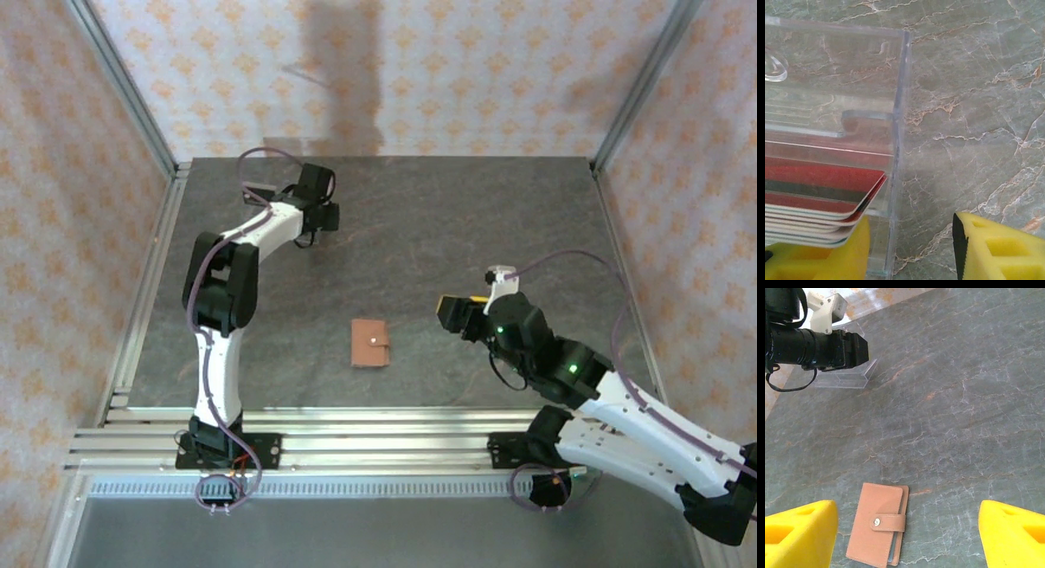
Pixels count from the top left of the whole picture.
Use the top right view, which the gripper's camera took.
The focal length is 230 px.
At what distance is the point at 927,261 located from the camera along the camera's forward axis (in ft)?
0.448

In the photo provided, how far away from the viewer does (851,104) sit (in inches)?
6.24

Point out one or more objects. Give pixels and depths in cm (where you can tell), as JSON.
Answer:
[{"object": "table", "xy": [1006, 87], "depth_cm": 15.6}, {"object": "credit cards", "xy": [797, 180]}, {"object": "clear box", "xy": [843, 58]}]

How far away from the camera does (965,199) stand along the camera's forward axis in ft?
0.469

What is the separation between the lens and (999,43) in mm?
163

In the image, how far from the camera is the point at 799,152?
0.156 metres

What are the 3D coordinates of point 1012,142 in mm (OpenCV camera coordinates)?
(71, 2, 149)

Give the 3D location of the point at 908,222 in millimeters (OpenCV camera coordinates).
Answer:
(2, 51, 141)

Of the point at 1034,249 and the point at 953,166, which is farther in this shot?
the point at 953,166

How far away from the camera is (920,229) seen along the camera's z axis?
14.0 centimetres

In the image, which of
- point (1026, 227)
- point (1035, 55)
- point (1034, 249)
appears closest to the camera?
point (1034, 249)

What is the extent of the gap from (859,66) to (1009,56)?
0.351ft

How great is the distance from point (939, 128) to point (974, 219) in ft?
0.259

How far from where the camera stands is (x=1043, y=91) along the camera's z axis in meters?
0.155

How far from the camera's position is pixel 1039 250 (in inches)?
2.39

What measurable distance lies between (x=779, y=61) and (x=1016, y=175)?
0.180 meters

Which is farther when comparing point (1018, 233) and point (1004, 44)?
point (1004, 44)

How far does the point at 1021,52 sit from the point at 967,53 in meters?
0.039
